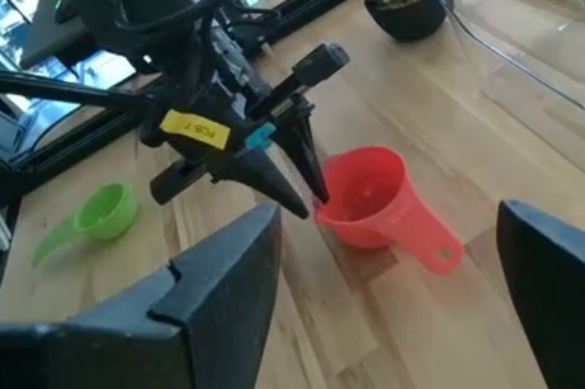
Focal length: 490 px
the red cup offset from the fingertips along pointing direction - 21.2 centimeters
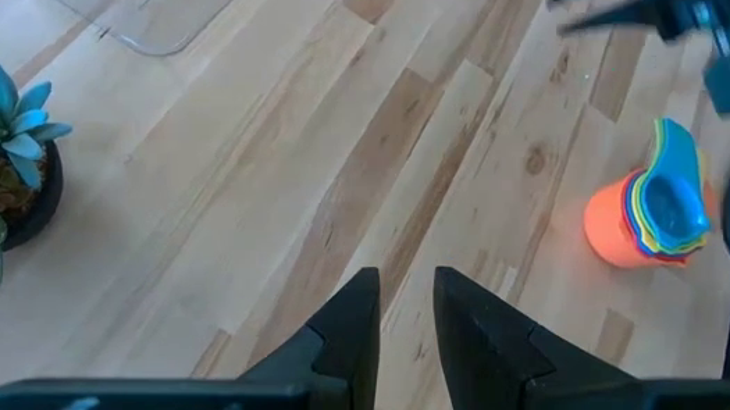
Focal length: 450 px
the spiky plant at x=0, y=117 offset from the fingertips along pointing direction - 13.5 centimeters
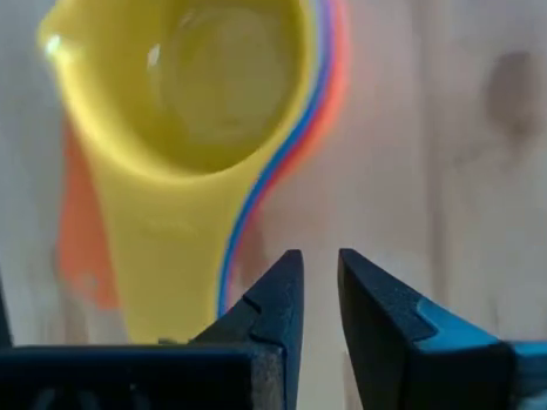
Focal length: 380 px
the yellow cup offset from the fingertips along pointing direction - 7.2 centimeters
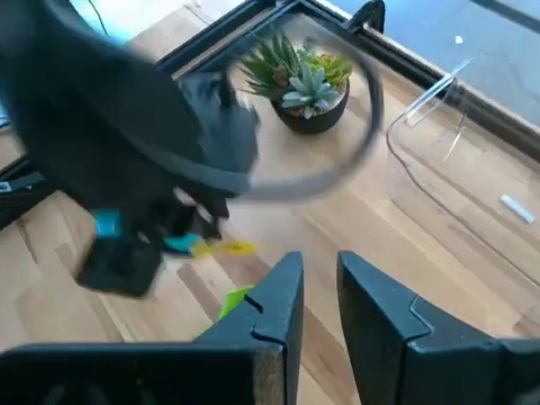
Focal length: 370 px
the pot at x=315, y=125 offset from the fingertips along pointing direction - 36.9 centimeters
